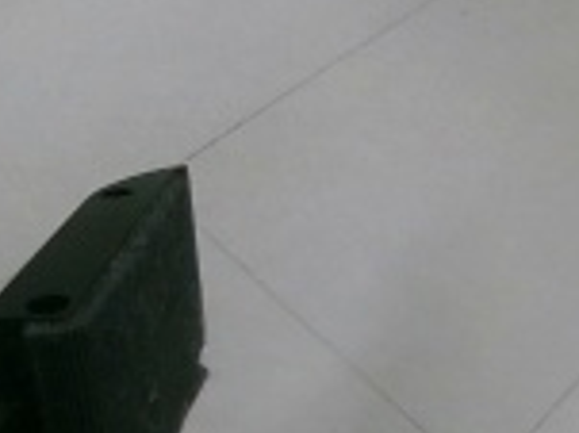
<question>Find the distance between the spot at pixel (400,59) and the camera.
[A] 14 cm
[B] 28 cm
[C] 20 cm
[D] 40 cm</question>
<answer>C</answer>
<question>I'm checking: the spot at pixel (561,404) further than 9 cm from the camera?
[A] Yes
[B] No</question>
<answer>A</answer>
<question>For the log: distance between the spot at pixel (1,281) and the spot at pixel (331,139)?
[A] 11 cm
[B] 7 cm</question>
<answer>B</answer>
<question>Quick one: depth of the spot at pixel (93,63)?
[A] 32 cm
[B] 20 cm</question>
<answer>B</answer>
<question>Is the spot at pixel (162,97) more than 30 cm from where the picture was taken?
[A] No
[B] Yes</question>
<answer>A</answer>
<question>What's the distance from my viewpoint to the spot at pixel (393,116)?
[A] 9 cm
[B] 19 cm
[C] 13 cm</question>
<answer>B</answer>
